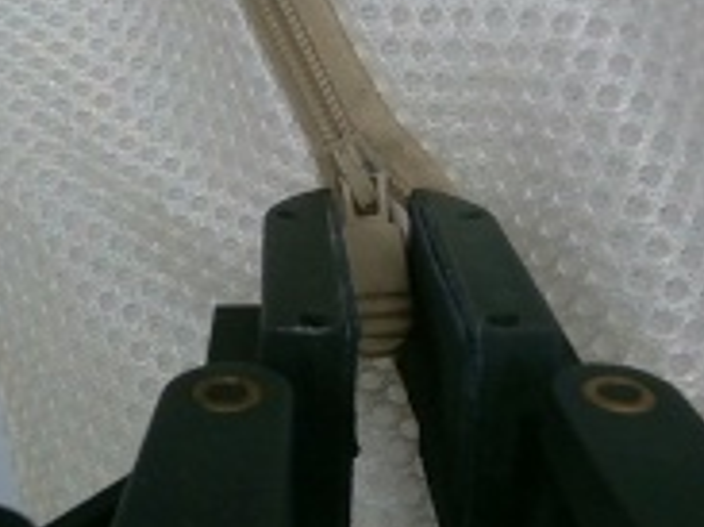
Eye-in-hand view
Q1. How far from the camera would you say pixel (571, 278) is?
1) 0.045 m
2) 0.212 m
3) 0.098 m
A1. 3) 0.098 m

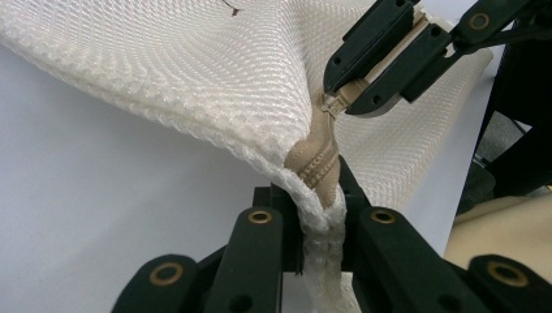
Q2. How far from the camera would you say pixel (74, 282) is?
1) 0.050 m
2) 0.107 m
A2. 2) 0.107 m

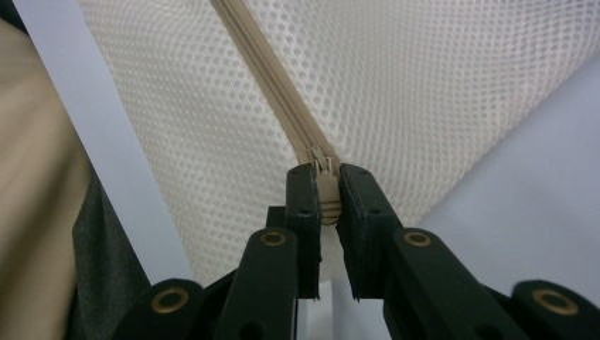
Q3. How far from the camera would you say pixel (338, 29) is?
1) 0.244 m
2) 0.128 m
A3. 2) 0.128 m

